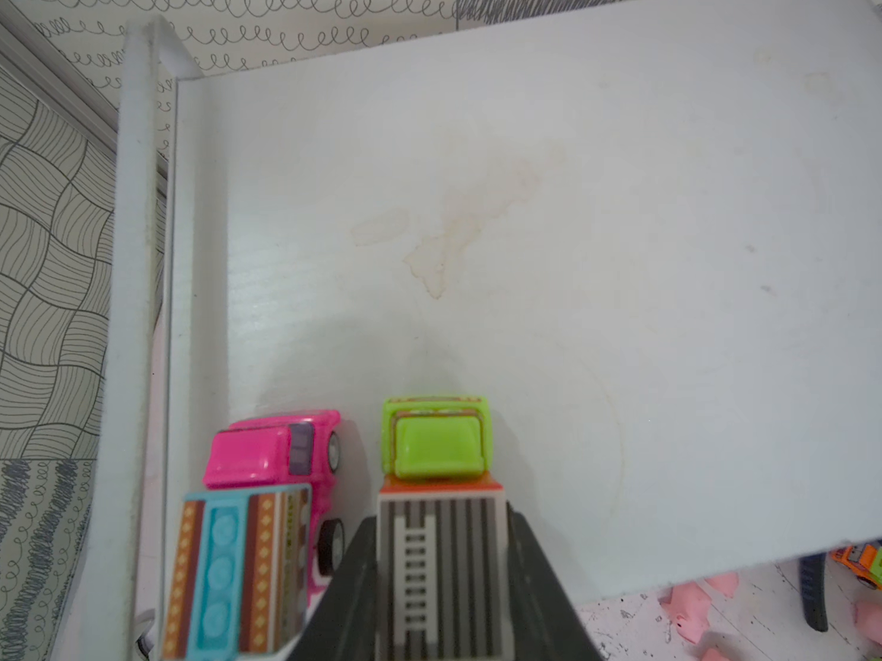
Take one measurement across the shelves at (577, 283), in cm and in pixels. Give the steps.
Real size ~ 19.5 cm
Endpoints: (530, 20), (632, 591)
Apparent size = sqrt((632 - 530)**2 + (591 - 20)**2) = 580 px
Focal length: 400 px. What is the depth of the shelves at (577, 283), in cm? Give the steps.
Distance from the camera = focal length * real size / apparent size = 400 * 19.5 / 580 = 13.4 cm
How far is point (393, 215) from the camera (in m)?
0.14
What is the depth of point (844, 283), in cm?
13.1
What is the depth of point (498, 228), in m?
0.14
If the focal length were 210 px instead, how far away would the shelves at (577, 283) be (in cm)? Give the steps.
Distance from the camera = focal length * real size / apparent size = 210 * 19.5 / 580 = 7.1 cm
